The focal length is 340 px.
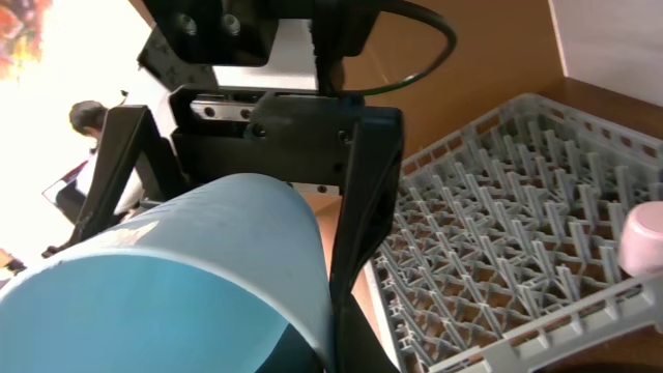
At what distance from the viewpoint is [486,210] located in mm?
663

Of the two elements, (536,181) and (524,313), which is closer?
(524,313)

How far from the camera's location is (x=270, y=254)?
7.6cm

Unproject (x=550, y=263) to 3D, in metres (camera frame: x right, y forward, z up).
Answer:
(0.331, 0.496, -0.116)

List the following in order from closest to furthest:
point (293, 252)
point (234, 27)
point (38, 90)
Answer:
point (293, 252), point (234, 27), point (38, 90)

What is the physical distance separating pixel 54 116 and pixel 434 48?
2.58 metres

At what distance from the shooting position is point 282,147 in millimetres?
170

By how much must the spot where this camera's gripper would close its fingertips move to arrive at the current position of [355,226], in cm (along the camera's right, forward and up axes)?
(1.0, 2.8, 2.0)

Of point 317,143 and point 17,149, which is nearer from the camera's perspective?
point 317,143

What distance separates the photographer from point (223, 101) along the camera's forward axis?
0.17 meters

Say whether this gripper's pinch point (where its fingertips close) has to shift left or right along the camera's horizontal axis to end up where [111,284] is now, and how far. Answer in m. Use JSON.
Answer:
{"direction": "left", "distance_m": 0.057}

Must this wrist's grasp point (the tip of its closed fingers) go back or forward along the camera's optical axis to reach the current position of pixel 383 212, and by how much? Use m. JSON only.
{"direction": "forward", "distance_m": 0.066}

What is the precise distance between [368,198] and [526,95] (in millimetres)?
763

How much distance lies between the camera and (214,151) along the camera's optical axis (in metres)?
0.18

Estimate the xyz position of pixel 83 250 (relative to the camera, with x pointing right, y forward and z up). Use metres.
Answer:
(-0.044, 0.060, -0.012)

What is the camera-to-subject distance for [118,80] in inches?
87.21

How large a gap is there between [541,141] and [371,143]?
673 millimetres

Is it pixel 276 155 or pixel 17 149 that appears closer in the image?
pixel 276 155

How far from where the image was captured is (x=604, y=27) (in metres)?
0.68

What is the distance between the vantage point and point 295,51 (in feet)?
0.53

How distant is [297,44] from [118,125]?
0.296 ft

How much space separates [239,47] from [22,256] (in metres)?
3.52

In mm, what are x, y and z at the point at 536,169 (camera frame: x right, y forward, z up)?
(399, 641, 32)

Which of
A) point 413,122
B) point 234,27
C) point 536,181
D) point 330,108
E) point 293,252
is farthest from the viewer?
point 413,122

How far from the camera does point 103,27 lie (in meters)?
2.08

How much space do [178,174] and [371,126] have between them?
11.0 centimetres

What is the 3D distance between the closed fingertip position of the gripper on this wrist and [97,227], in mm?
98
